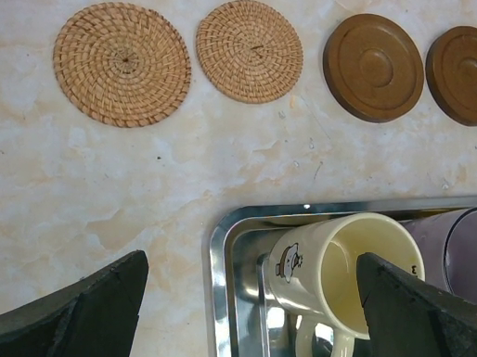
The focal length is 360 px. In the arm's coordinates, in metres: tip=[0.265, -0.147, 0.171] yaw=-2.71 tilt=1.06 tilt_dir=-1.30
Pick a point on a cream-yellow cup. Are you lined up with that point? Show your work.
Cream-yellow cup: at (312, 261)
Where the gripper would land if it went straight down: (204, 270)
Gap right in the picture ~ 0.056 m
Gap up in the picture ~ 0.004 m
Picture right, in the arm's axes = (cos(yaw), sin(yaw)) = (cos(-2.71), sin(-2.71)) = (-0.908, -0.418)
Picture up, in the arm's axes = (-sin(yaw), cos(yaw)) = (0.418, -0.908)
Move = gap right * picture right + gap up * picture up = 0.056 * (-0.908, -0.418) + 0.004 * (0.418, -0.908) = (-0.049, -0.027) m
Goal = tip + move = (0.265, -0.147) + (-0.049, -0.027) = (0.216, -0.174) m
Distance to move = sqrt((-0.049)**2 + (-0.027)**2) = 0.056 m
Lined up (within 0.02 m)? 0.056 >= 0.02, so no
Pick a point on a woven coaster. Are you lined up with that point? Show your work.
Woven coaster: at (122, 67)
Where the gripper would land if it went straight down: (204, 270)
Gap right in the picture ~ -0.072 m
Gap up in the picture ~ 0.163 m
Picture right, in the arm's axes = (cos(yaw), sin(yaw)) = (cos(-2.71), sin(-2.71)) = (-0.908, -0.418)
Picture up, in the arm's axes = (-sin(yaw), cos(yaw)) = (0.418, -0.908)
Move = gap right * picture right + gap up * picture up = -0.072 * (-0.908, -0.418) + 0.163 * (0.418, -0.908) = (0.134, -0.118) m
Goal = tip + move = (0.265, -0.147) + (0.134, -0.118) = (0.399, -0.265) m
Distance to move = sqrt(0.134**2 + (-0.118)**2) = 0.179 m
Lined up (within 0.02 m)? 0.179 >= 0.02, so no
